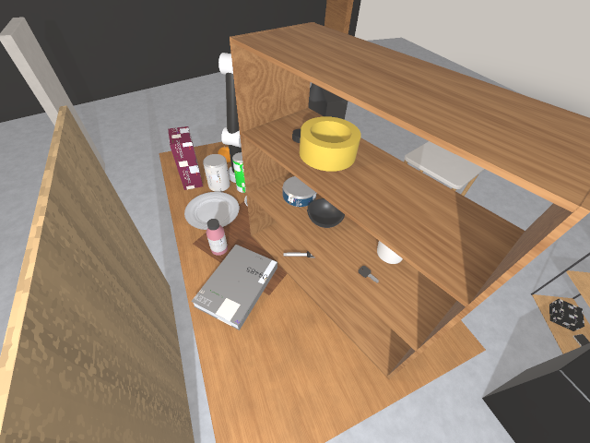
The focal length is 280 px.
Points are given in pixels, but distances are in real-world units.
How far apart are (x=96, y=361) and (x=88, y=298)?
0.143 metres

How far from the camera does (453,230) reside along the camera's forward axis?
426mm

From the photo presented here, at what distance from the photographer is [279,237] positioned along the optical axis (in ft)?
2.742

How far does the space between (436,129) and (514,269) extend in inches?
6.33

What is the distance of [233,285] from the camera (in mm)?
698

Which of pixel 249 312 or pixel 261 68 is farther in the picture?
pixel 249 312

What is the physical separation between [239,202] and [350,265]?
0.495m

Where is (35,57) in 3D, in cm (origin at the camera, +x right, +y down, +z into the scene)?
(-157.8, -99.5, 169.4)

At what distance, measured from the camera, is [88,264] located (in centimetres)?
71.3

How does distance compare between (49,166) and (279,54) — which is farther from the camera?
(49,166)

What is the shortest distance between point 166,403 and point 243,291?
0.670 metres

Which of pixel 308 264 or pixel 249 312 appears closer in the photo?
pixel 249 312

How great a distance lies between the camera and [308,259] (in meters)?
0.787

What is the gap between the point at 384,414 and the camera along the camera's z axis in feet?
4.400

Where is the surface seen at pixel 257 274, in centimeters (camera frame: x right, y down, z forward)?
(-9.7, 13.7, 72.2)

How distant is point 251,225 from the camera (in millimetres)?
803

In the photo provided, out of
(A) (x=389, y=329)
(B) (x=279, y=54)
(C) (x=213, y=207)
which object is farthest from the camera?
(C) (x=213, y=207)

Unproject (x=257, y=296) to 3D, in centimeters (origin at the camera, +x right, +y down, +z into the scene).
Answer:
(-9.3, 18.7, 69.4)

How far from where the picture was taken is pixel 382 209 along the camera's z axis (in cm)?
44.9

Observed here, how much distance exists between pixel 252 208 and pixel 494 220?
21.15 inches

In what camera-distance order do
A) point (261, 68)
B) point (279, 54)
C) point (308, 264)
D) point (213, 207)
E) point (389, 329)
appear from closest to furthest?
1. point (279, 54)
2. point (261, 68)
3. point (389, 329)
4. point (308, 264)
5. point (213, 207)

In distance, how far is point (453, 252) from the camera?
398 mm

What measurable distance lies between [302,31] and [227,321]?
621 millimetres
